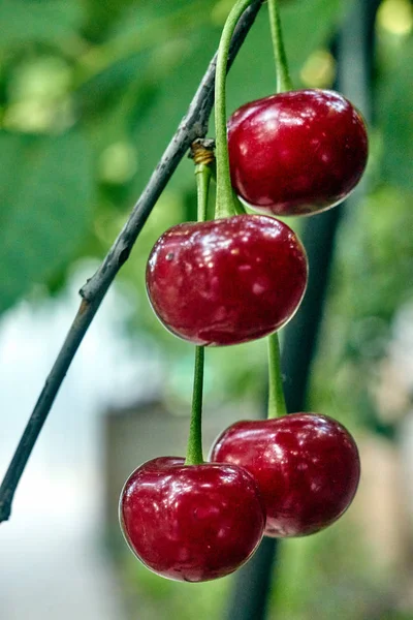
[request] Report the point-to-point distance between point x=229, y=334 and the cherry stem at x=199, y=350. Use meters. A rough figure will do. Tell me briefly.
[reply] Straight line: 0.01 m.
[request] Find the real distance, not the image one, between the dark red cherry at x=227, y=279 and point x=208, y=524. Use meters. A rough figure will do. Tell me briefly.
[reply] ~0.03 m
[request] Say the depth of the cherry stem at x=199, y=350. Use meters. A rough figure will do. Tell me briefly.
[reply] 0.17 m or so.
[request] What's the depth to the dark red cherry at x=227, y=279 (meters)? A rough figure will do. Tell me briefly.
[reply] 0.16 m.
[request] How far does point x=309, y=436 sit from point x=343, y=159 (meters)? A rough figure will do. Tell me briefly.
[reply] Approximately 0.04 m.
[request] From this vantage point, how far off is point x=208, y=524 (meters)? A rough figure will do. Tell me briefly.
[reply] Estimated at 0.17 m.
